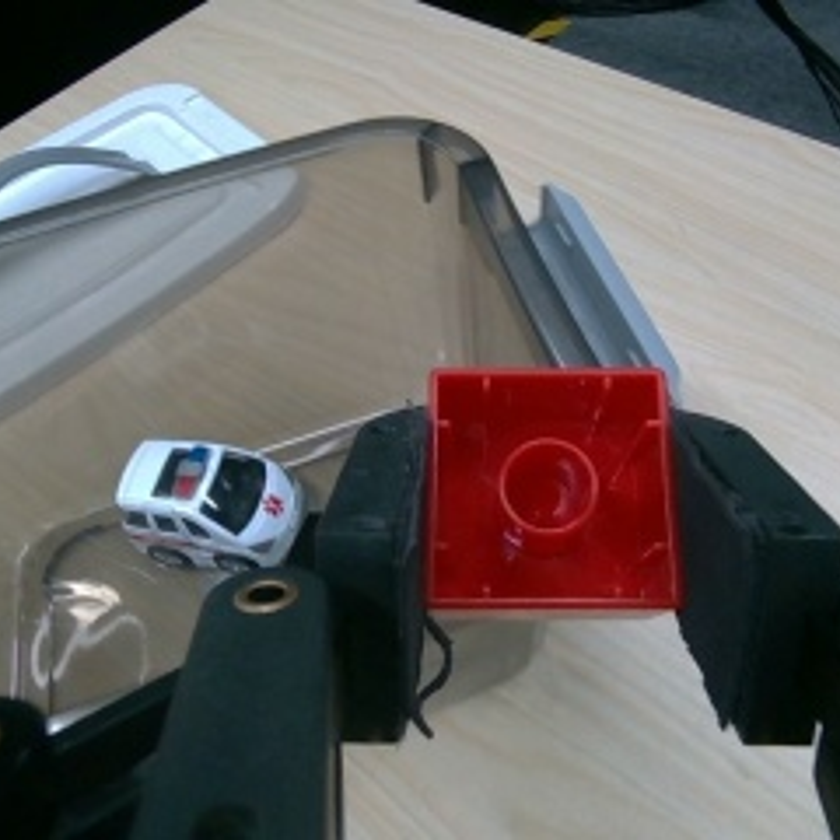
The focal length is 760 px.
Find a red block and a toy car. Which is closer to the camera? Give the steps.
Red block: at (551, 537), depth: about 9.3 cm
Toy car: at (208, 498), depth: about 27.2 cm
Compare the depths: 9.3 < 27.2
Closer to the camera: red block
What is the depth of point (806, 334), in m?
0.338
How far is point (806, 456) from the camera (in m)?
0.304
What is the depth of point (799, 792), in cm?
23.9
